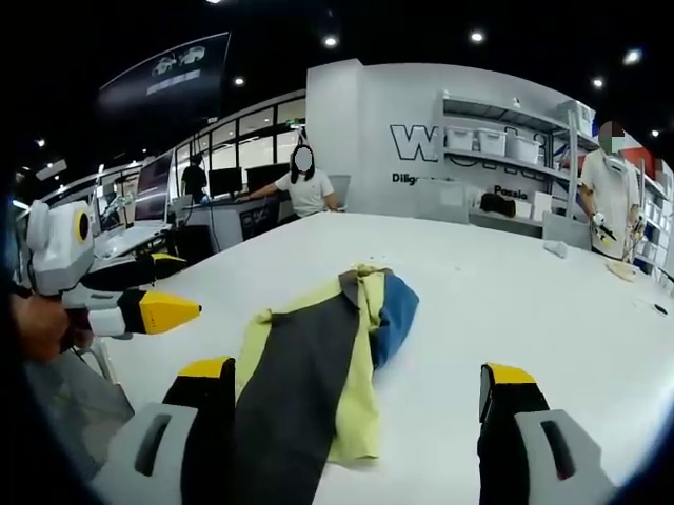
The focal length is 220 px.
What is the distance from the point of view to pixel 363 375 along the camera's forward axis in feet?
0.718

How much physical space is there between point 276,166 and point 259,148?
31.27 inches

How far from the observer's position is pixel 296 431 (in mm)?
161

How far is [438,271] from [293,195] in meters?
1.906

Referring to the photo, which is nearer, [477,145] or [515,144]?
[515,144]

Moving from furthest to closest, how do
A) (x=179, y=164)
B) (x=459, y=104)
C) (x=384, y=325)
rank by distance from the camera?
(x=179, y=164)
(x=459, y=104)
(x=384, y=325)

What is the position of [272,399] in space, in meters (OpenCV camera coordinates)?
(-0.082, 0.142, 0.192)

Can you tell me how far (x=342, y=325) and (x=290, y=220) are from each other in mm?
2341

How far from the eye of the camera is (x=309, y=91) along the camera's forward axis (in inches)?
87.73

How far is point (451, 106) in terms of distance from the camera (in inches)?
66.92

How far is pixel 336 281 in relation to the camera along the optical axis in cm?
45.9

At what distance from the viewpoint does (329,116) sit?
2.304 meters

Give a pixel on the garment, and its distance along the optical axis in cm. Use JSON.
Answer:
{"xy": [321, 368], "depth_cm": 22.5}

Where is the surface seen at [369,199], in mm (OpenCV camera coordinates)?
(240, -824, 2758)

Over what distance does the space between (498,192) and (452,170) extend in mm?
632

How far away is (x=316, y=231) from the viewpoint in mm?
844

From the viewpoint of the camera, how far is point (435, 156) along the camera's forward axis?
2.281 meters

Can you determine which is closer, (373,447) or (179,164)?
(373,447)
